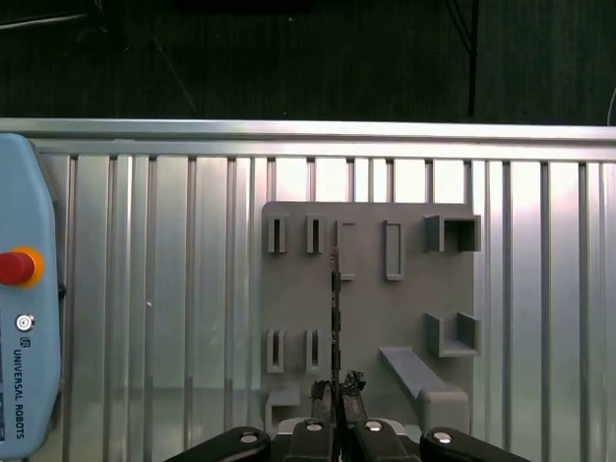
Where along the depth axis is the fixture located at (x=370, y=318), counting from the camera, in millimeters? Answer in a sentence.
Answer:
In this image, the depth of the fixture located at (x=370, y=318) is roughly 379 mm.
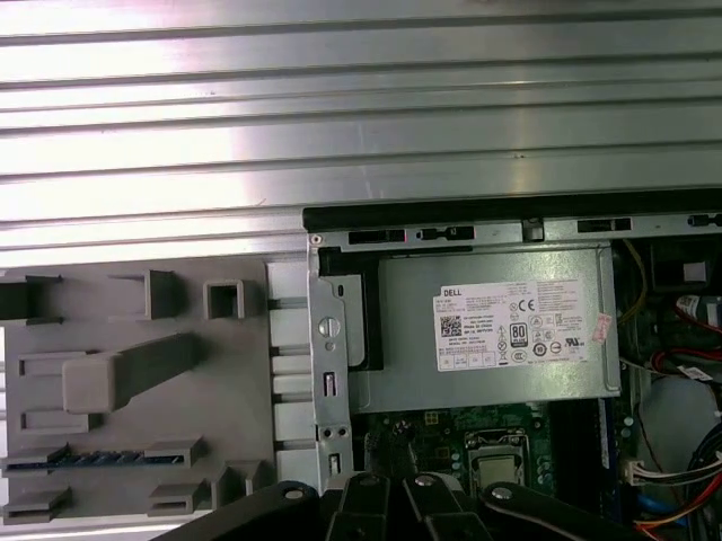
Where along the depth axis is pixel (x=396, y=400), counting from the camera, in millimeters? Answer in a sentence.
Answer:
In this image, the depth of pixel (x=396, y=400) is roughly 222 mm.
